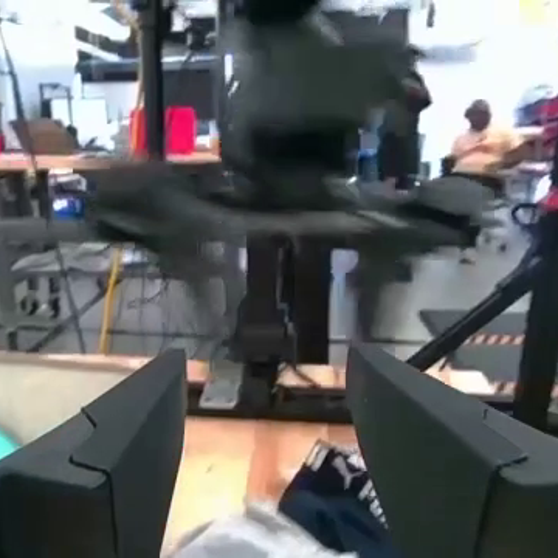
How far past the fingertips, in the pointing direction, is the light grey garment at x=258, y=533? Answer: 256 millimeters.
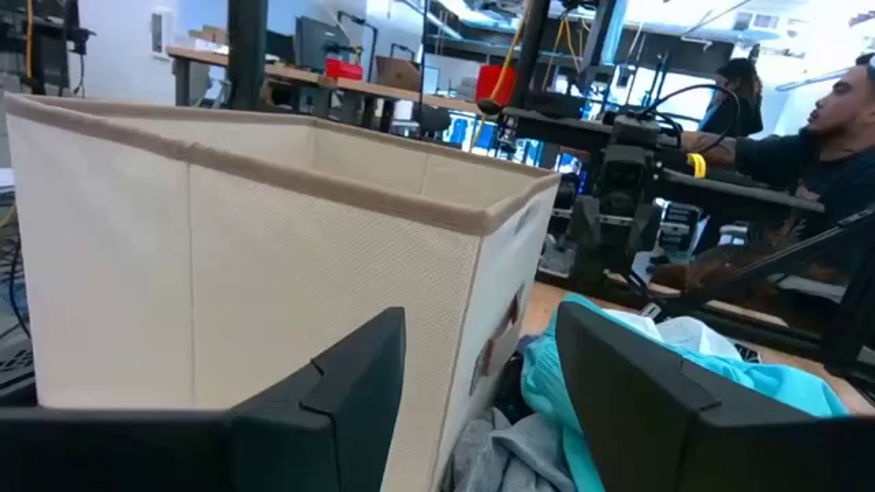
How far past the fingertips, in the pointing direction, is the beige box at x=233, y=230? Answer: 104 millimeters.
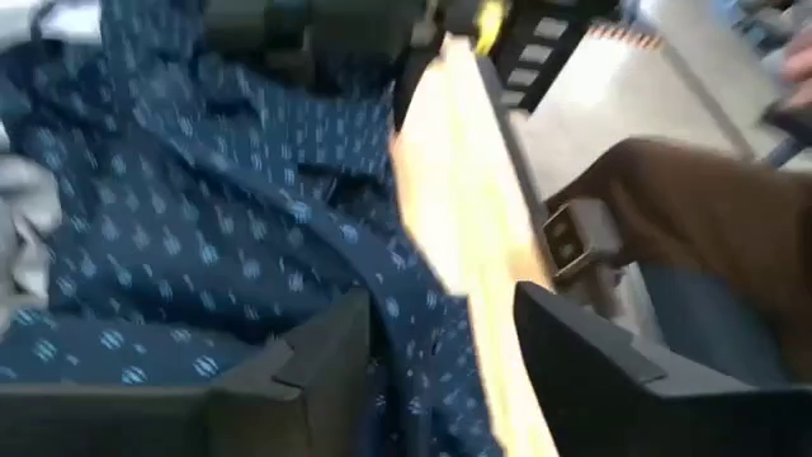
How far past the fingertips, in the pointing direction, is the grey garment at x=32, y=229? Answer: 83 millimeters.
